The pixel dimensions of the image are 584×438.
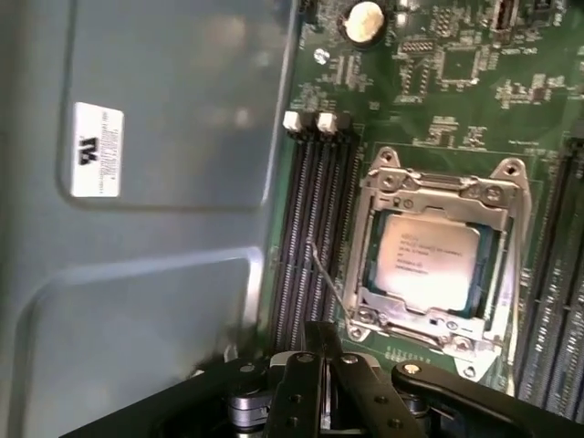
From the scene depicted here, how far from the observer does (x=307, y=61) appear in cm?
20.4

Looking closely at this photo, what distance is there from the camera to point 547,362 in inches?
5.98

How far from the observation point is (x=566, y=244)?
14.7 cm

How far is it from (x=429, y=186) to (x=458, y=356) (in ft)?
0.263

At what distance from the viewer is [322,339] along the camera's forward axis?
13.5cm

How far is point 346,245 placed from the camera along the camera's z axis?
0.194 metres

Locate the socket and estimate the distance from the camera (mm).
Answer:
(438, 256), 165 mm

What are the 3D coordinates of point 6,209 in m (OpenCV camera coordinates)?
(-0.080, -0.004, 0.099)

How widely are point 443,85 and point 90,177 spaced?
15.6 cm

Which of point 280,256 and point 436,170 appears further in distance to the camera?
point 280,256

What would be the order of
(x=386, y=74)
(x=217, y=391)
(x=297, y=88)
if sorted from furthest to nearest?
(x=297, y=88), (x=386, y=74), (x=217, y=391)

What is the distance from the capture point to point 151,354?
0.527ft

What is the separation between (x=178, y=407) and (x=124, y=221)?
2.88 inches

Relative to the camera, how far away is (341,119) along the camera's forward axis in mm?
176

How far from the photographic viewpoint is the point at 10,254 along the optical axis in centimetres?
10.2

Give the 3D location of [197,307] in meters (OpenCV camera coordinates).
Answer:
(-0.048, 0.043, 0.183)

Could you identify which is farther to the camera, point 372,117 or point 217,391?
point 372,117

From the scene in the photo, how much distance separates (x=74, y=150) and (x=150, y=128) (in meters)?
0.030
